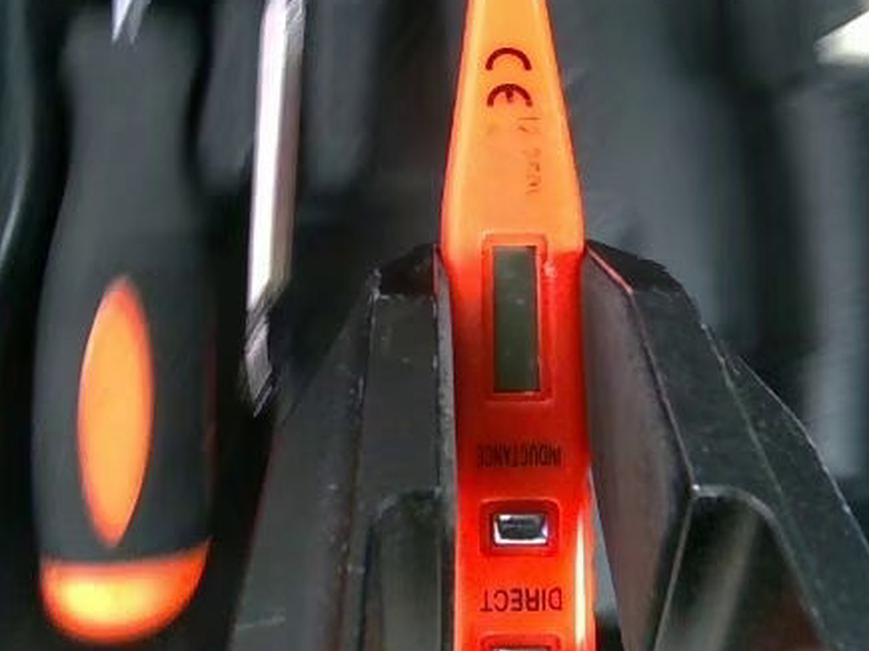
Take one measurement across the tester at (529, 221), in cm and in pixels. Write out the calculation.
Real span ~ 1.6 cm
Endpoints: (441, 223), (581, 220)
Span in pixels = sqrt((581 - 441)**2 + (223 - 220)**2) = 140 px
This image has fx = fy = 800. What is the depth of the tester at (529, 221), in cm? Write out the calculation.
Depth = focal length * real span / span in pixels = 800 * 1.6 / 140 = 9.1 cm
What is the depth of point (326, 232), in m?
0.12
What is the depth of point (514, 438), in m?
0.09
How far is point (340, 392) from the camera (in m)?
0.07
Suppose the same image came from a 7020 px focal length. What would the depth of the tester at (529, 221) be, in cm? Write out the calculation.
Depth = focal length * real span / span in pixels = 7020 * 1.6 / 140 = 80.2 cm
